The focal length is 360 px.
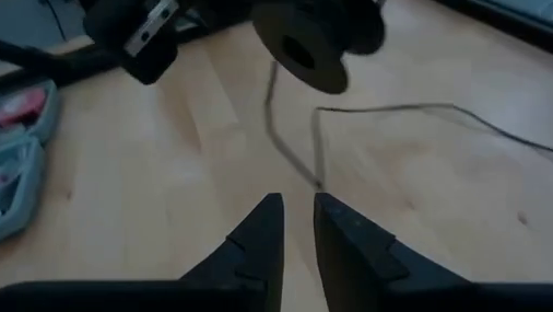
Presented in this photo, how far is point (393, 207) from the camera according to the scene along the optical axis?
0.26 m

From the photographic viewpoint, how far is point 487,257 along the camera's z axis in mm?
225

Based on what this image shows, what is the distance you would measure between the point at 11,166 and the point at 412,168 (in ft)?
1.27

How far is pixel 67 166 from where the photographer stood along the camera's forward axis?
1.206 feet

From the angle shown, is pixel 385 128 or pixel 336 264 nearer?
pixel 336 264

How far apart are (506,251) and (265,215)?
0.21 m

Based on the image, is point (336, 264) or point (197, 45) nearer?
point (336, 264)

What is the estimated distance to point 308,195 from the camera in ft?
0.93

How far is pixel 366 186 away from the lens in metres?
0.28

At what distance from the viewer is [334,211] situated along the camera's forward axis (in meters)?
0.09

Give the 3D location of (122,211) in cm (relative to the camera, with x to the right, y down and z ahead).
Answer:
(-13.5, 4.9, 30.7)

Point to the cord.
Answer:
(436, 107)

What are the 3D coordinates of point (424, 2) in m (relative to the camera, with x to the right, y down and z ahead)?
(0.197, -0.205, 0.473)

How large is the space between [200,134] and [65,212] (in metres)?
0.14

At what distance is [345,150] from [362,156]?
0.050 ft

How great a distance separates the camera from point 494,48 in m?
0.37

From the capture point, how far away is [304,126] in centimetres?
34.3

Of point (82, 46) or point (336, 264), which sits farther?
point (82, 46)
